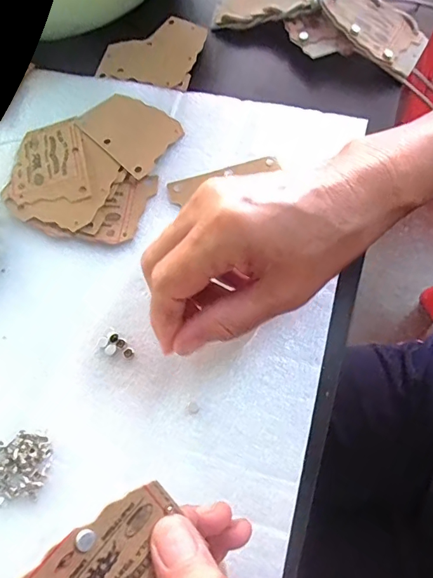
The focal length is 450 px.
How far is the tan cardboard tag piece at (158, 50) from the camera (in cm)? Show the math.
Opposite edges: (107, 45), (197, 59)
True size ≈ 7.5 cm
Apparent size = sqrt((197 - 107)^2 + (59 - 45)^2) = 91 px
Distance from the camera = focal length * true size / apparent size = 450 * 7.5 / 91 = 37.1 cm
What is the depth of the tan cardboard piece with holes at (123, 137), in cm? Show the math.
Opposite edges: (84, 112), (151, 171)
True size ≈ 6.6 cm
Apparent size = sqrt((151 - 84)^2 + (171 - 112)^2) = 89 px
Distance from the camera = focal length * true size / apparent size = 450 * 6.6 / 89 = 33.4 cm
